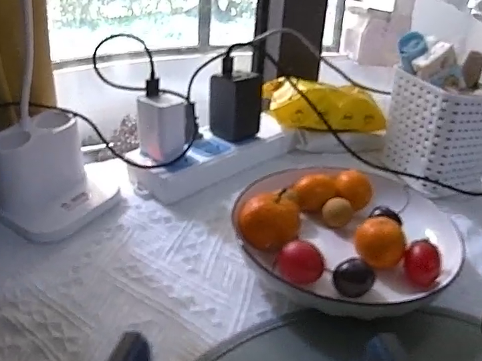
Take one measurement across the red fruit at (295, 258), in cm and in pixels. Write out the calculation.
True size ≈ 3.1 cm
Edge pixels: (283, 246), (317, 279)
Apparent size = sqrt((317 - 283)^2 + (279 - 246)^2) = 47 px
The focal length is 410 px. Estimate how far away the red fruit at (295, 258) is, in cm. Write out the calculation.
Depth = focal length * true size / apparent size = 410 * 3.1 / 47 = 27.0 cm
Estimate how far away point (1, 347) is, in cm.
21.6
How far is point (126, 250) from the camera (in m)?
0.30
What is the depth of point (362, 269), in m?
0.26
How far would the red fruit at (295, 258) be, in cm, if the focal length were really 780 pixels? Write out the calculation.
Depth = focal length * true size / apparent size = 780 * 3.1 / 47 = 51.4 cm
